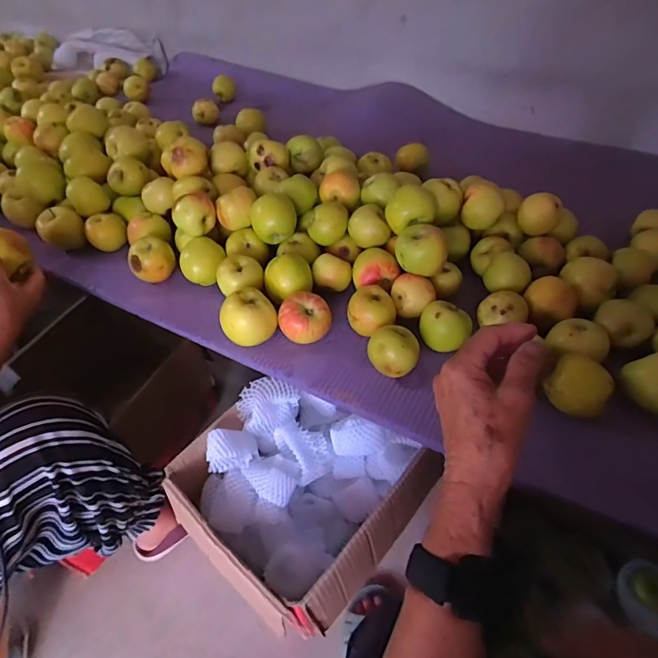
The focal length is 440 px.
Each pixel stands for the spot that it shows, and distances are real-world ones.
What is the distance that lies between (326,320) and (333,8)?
847mm

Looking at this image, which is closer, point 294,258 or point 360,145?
point 294,258

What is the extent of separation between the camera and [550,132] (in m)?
0.968

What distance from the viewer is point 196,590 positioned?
76.0cm

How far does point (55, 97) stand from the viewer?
952mm

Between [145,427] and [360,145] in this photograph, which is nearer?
[145,427]

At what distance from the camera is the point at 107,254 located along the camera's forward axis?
73.1 cm

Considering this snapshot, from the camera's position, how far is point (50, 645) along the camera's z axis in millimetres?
735

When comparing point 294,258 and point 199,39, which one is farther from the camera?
point 199,39

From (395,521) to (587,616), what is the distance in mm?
276

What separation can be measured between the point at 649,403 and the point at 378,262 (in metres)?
0.351

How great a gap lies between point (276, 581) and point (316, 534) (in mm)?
99

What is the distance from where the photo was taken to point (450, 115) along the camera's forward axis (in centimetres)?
103.7

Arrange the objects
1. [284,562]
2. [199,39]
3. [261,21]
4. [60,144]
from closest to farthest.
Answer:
1. [284,562]
2. [60,144]
3. [261,21]
4. [199,39]

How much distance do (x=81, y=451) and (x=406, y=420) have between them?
384 mm

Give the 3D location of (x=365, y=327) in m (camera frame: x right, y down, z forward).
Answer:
(0.046, -0.002, 0.563)

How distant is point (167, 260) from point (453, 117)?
30.28 inches

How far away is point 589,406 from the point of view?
0.470 m

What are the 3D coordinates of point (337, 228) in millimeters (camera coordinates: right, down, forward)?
(11, -144, 633)

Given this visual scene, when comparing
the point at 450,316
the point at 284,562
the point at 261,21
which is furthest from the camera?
the point at 261,21

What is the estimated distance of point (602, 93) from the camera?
2.239 feet

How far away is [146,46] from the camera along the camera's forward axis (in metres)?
1.290

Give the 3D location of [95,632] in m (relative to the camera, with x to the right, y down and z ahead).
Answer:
(-0.390, 0.507, 0.743)
